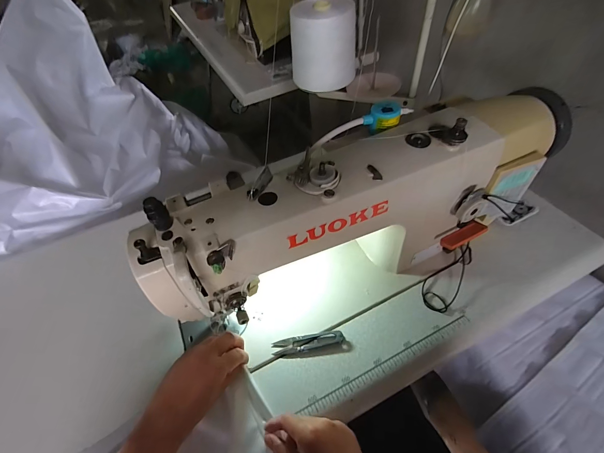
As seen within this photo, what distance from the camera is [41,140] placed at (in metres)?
0.698

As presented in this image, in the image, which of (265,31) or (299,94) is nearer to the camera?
(265,31)

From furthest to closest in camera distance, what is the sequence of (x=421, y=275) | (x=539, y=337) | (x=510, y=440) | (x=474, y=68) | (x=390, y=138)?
(x=474, y=68) → (x=539, y=337) → (x=510, y=440) → (x=421, y=275) → (x=390, y=138)

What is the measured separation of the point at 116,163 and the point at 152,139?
0.582 ft

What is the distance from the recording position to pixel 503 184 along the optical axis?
0.424 metres

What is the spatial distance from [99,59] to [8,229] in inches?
20.75

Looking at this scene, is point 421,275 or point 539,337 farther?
point 539,337

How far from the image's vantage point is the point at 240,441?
0.361 meters

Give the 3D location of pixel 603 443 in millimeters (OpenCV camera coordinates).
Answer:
(514, 370, 510)

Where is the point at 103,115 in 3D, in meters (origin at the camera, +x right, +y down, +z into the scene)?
(-0.583, -0.326, 0.881)

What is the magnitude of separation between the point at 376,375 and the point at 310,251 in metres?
0.205

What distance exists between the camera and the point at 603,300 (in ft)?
2.112

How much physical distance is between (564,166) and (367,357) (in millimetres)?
809

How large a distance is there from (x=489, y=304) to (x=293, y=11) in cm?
69.2

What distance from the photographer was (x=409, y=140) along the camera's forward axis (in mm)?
373

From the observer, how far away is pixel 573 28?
0.599m

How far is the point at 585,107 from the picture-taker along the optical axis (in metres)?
0.679

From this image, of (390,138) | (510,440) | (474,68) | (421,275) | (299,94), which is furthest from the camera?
(299,94)

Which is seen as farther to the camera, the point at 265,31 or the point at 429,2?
the point at 265,31

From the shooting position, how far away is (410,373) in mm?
419

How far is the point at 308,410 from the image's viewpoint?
0.387 meters

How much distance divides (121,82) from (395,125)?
0.909 m

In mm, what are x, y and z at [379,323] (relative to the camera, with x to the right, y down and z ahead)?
(118, 147, 454)
